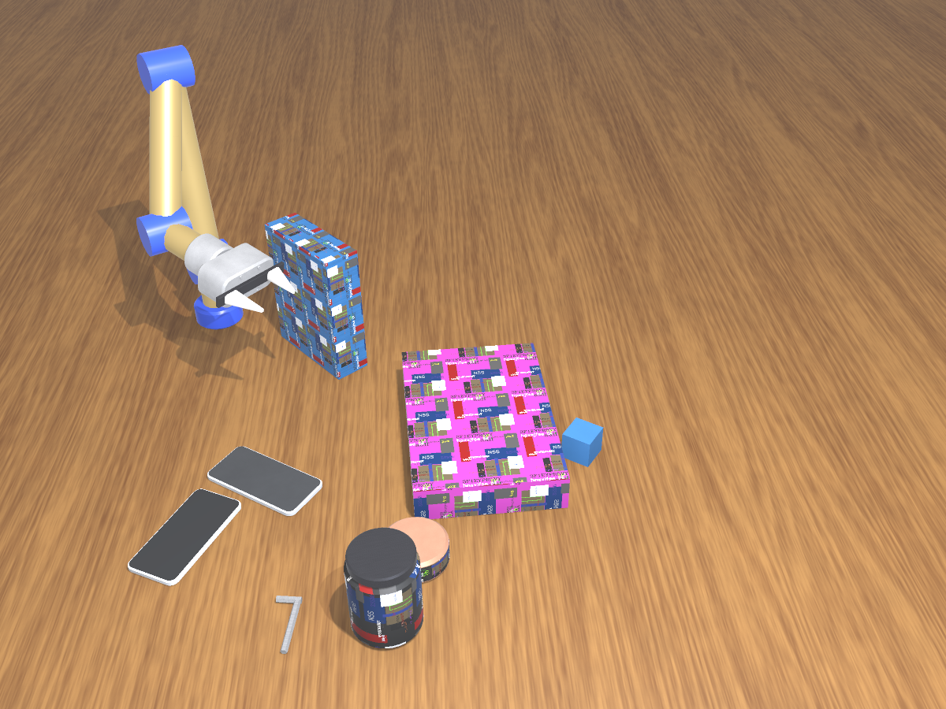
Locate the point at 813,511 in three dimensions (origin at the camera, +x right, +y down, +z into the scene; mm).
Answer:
(446, 206, 1275)

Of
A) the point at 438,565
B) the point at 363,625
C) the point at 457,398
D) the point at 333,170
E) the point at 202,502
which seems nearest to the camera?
the point at 363,625

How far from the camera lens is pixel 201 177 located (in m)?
1.501

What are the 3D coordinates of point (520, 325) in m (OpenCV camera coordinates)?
(0.080, -0.048, 1.627)

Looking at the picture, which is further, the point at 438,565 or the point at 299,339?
the point at 299,339

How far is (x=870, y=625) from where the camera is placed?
1.127 meters

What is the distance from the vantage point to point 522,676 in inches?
42.36

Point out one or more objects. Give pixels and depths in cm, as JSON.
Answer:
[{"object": "hex key", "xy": [292, 618], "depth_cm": 113.3}, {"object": "block", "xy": [582, 442], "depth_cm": 132.8}]

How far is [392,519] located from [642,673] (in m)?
0.377

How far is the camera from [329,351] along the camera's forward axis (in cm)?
149.5

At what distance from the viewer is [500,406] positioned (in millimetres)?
1371

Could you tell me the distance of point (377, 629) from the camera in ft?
3.544

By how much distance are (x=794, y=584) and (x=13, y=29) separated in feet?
9.100

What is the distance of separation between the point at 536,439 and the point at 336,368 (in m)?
0.364

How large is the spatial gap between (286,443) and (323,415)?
3.05 inches

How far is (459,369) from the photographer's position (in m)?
1.440

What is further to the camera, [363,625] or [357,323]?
[357,323]

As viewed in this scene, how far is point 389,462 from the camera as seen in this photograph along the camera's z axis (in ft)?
4.460
